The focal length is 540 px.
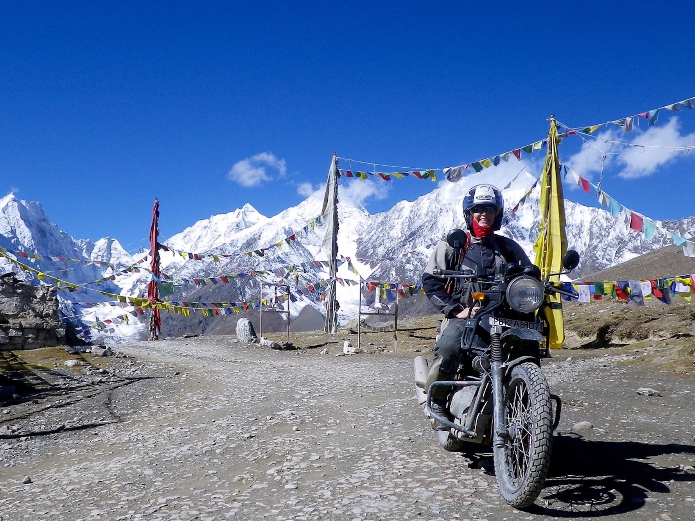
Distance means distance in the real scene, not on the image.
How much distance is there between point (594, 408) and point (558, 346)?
6.66 m

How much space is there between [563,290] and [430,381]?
52.9 inches

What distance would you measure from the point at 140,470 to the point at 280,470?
1.49 meters

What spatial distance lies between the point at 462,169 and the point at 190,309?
43.6 ft

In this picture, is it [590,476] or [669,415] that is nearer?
[590,476]

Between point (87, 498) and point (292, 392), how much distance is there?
506 centimetres

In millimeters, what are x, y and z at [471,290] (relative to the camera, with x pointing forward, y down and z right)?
(4489, 252, 1037)

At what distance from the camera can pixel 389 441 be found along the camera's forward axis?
220 inches

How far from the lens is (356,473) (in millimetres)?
4621

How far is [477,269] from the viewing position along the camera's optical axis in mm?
4022

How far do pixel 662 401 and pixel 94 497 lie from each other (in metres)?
6.94

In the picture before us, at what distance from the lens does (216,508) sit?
13.2 ft

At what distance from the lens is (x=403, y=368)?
12.3 meters

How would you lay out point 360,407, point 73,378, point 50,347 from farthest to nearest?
point 50,347, point 73,378, point 360,407

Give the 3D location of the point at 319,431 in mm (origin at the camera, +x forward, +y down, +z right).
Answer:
(6347, 2003, -323)

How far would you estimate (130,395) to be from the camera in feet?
33.9

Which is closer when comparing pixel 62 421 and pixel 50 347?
pixel 62 421

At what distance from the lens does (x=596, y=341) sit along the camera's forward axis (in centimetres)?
1525

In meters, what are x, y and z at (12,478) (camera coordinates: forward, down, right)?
(5.53, 2.20, -3.37)

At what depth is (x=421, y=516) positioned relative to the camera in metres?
3.62

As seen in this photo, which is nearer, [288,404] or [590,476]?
[590,476]

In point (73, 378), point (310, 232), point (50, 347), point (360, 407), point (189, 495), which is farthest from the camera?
point (310, 232)

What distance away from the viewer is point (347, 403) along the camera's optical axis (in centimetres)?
807
